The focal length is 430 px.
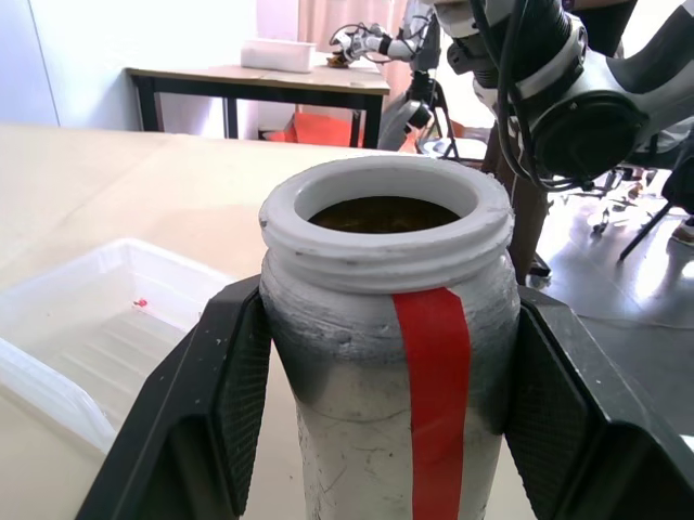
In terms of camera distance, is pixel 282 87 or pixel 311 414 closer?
pixel 311 414

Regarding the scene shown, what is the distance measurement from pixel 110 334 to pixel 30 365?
0.278 feet

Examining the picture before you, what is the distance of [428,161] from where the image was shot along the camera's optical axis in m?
0.086

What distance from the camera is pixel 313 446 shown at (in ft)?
0.280

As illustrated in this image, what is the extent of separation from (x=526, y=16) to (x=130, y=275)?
1.001 ft

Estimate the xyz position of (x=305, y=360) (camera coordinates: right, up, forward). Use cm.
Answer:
(-0.7, -1.7, 7.3)

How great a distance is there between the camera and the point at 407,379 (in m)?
0.066

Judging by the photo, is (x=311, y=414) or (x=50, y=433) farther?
(x=50, y=433)

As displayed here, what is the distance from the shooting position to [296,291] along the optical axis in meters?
0.069

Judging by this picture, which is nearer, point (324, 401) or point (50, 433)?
point (324, 401)

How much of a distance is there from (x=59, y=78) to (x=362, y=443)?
110.3 centimetres

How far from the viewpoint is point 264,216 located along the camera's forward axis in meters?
0.074

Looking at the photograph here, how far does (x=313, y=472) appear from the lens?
9.0 centimetres

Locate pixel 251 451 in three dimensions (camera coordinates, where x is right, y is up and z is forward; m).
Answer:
(-0.018, -0.036, 0.079)

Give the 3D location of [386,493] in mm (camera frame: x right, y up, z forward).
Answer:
(8, -44, 80)

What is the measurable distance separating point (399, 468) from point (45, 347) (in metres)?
0.269

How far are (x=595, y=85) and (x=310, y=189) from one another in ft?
0.856

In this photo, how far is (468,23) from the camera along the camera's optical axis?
251mm

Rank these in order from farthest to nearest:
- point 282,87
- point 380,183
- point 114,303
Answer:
point 282,87
point 114,303
point 380,183

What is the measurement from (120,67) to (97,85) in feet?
0.383

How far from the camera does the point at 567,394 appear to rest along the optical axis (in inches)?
2.42

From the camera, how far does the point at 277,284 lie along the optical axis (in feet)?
0.240

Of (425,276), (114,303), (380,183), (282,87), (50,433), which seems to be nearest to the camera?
(425,276)
